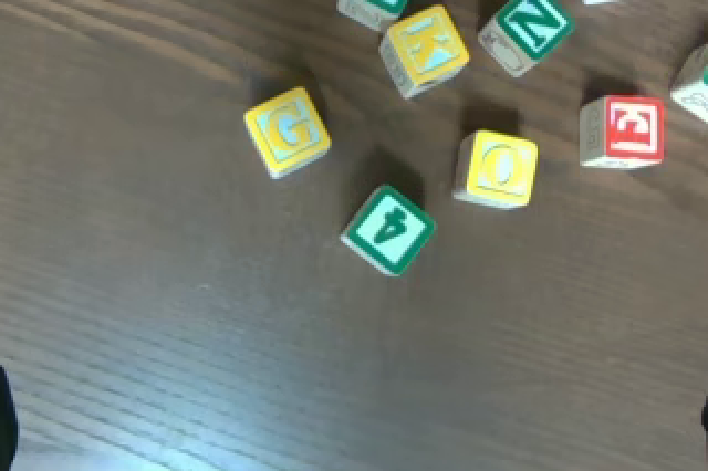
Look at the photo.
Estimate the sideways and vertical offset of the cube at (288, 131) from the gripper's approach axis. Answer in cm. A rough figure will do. Left: 3 cm, then down: 6 cm.
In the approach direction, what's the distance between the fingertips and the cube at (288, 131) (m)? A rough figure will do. 0.22 m.
